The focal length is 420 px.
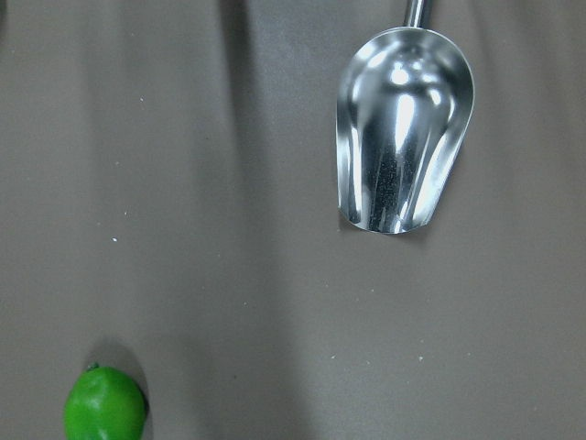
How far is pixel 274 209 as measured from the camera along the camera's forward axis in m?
0.344

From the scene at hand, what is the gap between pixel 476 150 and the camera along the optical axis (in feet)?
1.106

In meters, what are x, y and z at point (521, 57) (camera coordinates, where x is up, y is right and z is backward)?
(0.130, 0.183, -0.340)

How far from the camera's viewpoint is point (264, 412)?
0.335m

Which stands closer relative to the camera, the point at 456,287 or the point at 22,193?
the point at 456,287

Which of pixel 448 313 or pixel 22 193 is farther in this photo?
pixel 22 193

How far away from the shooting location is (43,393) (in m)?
0.346

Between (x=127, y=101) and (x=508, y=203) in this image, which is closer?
(x=508, y=203)

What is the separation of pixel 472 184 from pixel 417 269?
81 mm

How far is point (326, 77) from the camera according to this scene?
0.347 meters

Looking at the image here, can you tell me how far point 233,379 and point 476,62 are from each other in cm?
32.1

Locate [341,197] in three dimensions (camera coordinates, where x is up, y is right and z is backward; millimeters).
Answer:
(16, 36, -329)

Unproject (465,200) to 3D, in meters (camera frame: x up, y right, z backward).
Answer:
(0.015, 0.136, -0.336)

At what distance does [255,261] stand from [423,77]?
18.9cm

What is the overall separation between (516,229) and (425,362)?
4.99 inches

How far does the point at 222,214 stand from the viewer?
34.6 cm

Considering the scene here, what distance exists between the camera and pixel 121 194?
13.84 inches

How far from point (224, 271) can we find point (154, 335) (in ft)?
0.253

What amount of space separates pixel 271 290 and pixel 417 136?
163 mm

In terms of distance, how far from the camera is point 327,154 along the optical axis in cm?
34.4

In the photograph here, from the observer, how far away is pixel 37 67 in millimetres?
361
